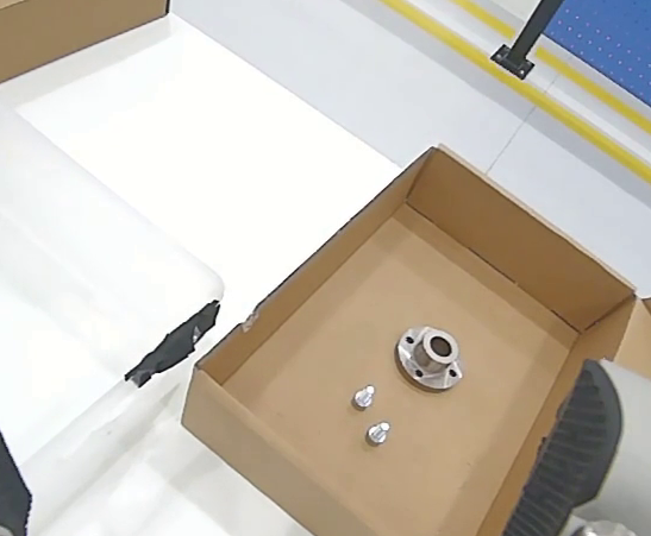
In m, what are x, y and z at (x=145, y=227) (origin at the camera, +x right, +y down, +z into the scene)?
(-0.108, -0.020, 0.341)

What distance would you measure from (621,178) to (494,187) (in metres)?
1.564

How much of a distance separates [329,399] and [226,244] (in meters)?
0.153

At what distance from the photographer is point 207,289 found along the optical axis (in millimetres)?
331

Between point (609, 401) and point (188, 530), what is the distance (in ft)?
0.973

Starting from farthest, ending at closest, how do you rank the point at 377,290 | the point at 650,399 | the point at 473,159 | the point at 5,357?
1. the point at 473,159
2. the point at 377,290
3. the point at 5,357
4. the point at 650,399

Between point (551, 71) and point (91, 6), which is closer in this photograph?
point (91, 6)

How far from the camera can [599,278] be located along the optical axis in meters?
0.491

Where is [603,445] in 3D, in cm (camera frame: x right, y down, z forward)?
(4.3, 2.8, 8.7)

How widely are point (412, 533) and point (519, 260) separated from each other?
0.264 meters

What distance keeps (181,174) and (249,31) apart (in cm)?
129.6

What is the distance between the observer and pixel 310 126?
23.15 inches

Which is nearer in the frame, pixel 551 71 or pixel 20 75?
pixel 20 75

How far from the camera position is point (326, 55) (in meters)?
1.708

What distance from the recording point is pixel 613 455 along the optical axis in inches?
3.28

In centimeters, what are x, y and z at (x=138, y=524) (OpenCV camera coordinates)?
(-11.1, 15.3, 31.5)

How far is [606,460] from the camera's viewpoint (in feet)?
0.276

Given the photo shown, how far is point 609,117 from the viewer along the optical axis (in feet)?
6.367

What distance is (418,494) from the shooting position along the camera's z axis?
379 millimetres

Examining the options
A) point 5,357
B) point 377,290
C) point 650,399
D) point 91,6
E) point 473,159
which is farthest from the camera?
point 473,159

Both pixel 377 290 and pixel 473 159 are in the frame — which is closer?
pixel 377 290

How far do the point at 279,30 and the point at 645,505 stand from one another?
1.777 m

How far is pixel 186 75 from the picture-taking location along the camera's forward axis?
1.897ft
